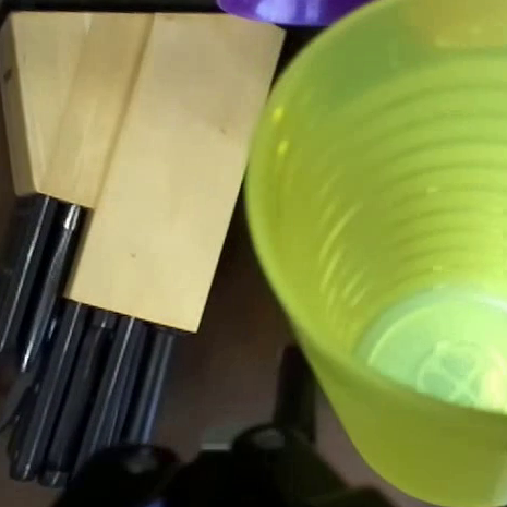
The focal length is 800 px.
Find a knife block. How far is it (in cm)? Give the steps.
Location: (133, 87)
Edges: (70, 299), (147, 15)
Size in the image = sqrt((147 - 70)**2 + (299 - 15)**2) = 294 px
Actual size ~ 19.4 cm
Depth = focal length * actual size / size in the image = 800 * 19.4 / 294 = 52.8 cm
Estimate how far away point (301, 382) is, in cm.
14.3
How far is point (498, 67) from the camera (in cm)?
14.5
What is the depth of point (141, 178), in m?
0.54
